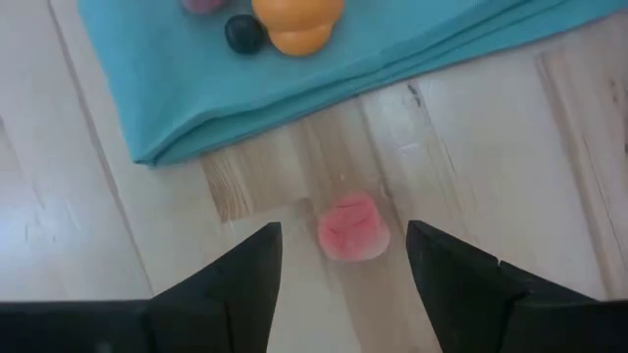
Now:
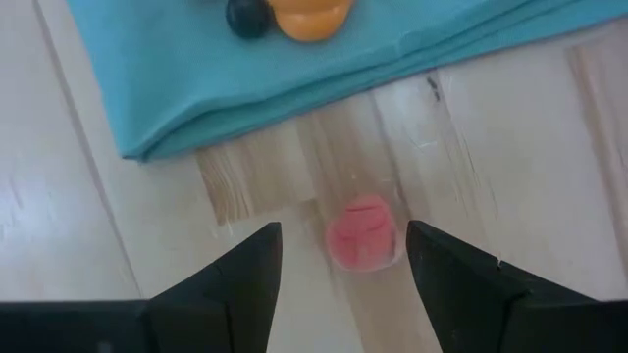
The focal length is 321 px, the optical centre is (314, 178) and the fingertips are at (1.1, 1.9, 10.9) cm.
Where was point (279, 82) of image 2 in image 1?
[272, 93]
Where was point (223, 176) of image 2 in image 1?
[224, 177]
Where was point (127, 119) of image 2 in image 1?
[138, 127]
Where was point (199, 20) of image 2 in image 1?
[201, 38]
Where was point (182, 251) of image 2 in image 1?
[189, 249]
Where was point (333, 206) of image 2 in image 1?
[324, 203]
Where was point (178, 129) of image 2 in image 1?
[183, 136]
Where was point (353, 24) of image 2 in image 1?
[339, 38]
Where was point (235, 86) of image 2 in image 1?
[233, 97]
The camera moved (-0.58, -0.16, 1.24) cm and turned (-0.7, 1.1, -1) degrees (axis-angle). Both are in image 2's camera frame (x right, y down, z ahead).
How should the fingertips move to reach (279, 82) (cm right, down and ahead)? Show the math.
Same point in image 1: (272, 93)
Lens distortion: small
Corrected for the turn = (272, 93) rotated by (0.7, -1.1, 1) degrees = (267, 88)
Shift in x = 267 − 279 = -12 px
Pixels from centre = 267 − 314 = -47 px
Depth = (focal length × move right − pixels from centre × move ahead) ÷ shift = (321 × (-0.58) − (-47) × 1.24) ÷ (-12) = (-186.18 − (-58.28)) ÷ (-12) = -127.9 ÷ (-12) = 10.7 cm
Right of the camera = (x − centre x) × depth ÷ focal length = (279 − 314) × 10.7 ÷ 321 = -1.2 cm
Down from the camera = (y − centre y) × depth ÷ focal length = (82 − 178) × 10.7 ÷ 321 = -3.2 cm
Offset = (right, down, depth) − fingertips = (-1.2, -3.2, 10.7) − (1.1, 1.9, 10.9) = (-2.3, -5.1, -0.2) cm
Between the fingers? no
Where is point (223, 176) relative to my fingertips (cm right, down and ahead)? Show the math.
Same point in image 1: (224, 177)
Lens distortion: small
Corrected for the turn = (224, 177) rotated by (0.7, -1.1, 1) degrees = (217, 171)
Shift in x = 217 − 223 = -6 px, too small to triangulate
Depth ≈ 13.5 cm
Right of the camera = (x − centre x) × depth ÷ focal length = (223 − 314) × 13.5 ÷ 321 = -3.8 cm
Down from the camera = (y − centre y) × depth ÷ focal length = (176 − 178) × 13.5 ÷ 321 = -0.1 cm
Offset = (right, down, depth) − fingertips = (-3.8, -0.1, 13.5) − (1.1, 1.9, 10.9) = (-4.9, -2.0, 2.6) cm
Between the fingers? no
